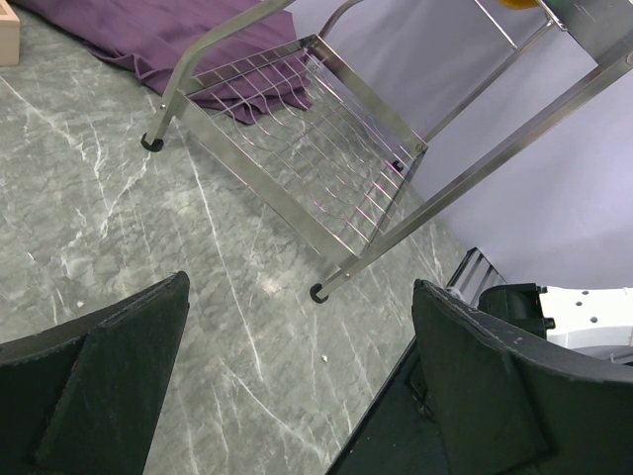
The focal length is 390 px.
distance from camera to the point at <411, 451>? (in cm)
42.5 cm.
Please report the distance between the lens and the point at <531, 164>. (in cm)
Looks like 65.1 cm.
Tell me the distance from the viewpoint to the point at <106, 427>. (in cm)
9.3 cm from the camera.
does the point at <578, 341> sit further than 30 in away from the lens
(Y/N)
N
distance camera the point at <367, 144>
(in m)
It's 0.719 m away.
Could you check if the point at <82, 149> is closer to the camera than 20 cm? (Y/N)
N
